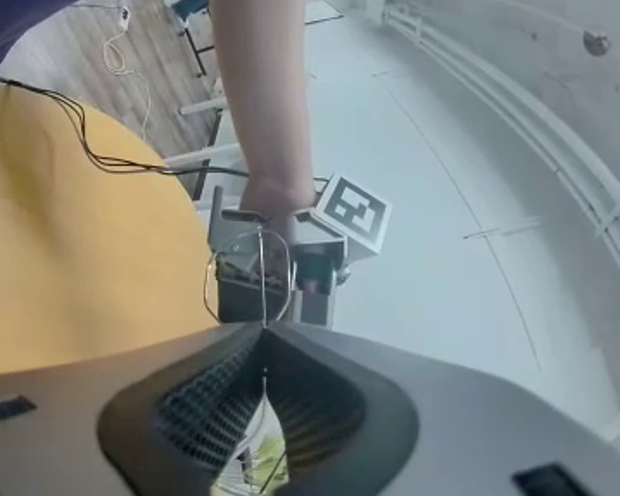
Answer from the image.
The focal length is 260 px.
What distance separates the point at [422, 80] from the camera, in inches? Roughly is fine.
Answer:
approx. 107 in
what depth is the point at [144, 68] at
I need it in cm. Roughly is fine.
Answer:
approx. 147 cm
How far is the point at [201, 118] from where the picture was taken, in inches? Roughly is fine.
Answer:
approx. 95 in
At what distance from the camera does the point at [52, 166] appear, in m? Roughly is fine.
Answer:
approx. 0.24 m
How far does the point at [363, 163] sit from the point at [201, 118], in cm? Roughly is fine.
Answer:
approx. 179 cm
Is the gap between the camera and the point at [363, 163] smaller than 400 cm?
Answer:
yes
